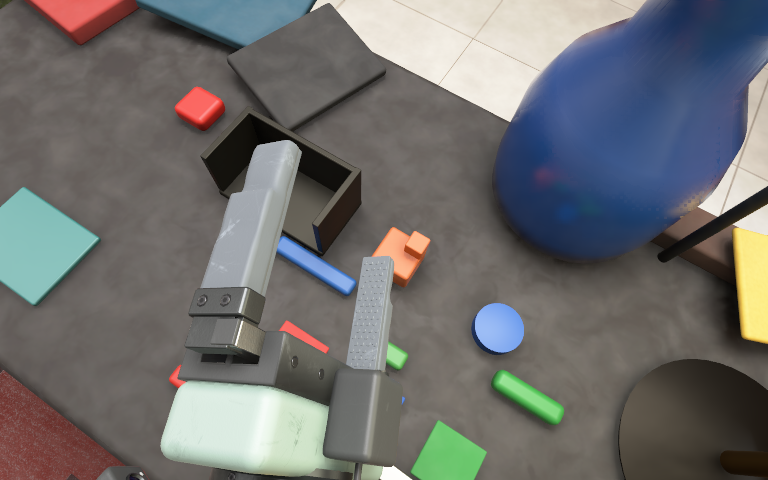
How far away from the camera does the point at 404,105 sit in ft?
2.158

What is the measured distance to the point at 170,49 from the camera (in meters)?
0.678

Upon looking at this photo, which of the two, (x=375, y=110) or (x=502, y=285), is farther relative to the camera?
(x=375, y=110)

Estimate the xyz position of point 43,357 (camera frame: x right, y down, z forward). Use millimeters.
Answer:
(-371, 128, 498)

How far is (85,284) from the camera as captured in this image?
53.2 cm

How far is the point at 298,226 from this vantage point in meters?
0.564

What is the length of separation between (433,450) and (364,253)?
233 millimetres

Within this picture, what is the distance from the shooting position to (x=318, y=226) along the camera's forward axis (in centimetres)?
48.4

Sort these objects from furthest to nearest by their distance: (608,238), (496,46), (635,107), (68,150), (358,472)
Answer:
1. (496,46)
2. (68,150)
3. (608,238)
4. (635,107)
5. (358,472)

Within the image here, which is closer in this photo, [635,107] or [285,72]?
[635,107]

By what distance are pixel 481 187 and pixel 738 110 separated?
0.283 metres

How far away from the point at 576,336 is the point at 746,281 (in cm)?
19.4

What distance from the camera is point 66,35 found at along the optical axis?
0.680 m

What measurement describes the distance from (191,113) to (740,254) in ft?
2.267

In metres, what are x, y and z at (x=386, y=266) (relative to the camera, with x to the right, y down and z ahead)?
(0.002, 0.017, 0.298)

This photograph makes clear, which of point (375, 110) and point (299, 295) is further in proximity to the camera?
point (375, 110)

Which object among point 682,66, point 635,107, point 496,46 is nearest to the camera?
point 682,66

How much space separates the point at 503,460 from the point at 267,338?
40.2cm

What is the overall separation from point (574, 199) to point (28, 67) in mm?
752

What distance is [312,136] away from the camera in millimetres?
629

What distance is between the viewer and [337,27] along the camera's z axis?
26.34 inches

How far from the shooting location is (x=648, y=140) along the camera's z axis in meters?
0.390

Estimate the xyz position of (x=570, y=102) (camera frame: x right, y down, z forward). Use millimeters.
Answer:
(171, -126, 420)
